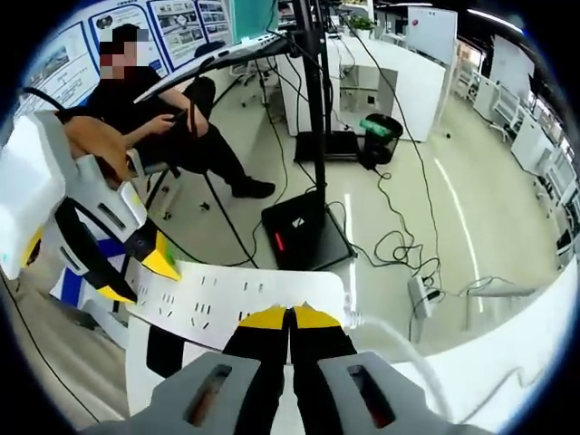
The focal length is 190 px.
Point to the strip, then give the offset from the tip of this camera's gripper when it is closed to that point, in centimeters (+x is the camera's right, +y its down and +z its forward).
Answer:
[227,294], offset (-6.2, 0.5, 1.2)

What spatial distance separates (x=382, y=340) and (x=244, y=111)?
2.45 m

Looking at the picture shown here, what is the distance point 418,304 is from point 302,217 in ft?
2.42

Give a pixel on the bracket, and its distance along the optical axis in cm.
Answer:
[163,349], 12.3 cm

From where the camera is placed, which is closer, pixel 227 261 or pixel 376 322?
pixel 376 322

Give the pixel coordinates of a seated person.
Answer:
[163,118]

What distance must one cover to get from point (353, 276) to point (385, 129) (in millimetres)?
848

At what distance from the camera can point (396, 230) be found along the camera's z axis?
3.044ft

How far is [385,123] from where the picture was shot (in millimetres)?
1040

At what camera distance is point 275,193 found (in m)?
1.19

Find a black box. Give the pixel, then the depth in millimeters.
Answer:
[304, 236], 939 millimeters

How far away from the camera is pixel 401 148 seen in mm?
1267

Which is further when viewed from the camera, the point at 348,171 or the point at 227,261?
the point at 348,171

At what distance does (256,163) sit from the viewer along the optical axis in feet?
4.55

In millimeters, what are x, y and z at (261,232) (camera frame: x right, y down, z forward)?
(-157, 69, 1057)

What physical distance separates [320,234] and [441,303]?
757mm

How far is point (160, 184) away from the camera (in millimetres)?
1455

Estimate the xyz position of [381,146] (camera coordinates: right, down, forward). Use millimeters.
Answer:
(594, -479, 1074)

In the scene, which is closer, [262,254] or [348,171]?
[262,254]

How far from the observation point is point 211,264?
998 mm

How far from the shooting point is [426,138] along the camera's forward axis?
4.000 ft
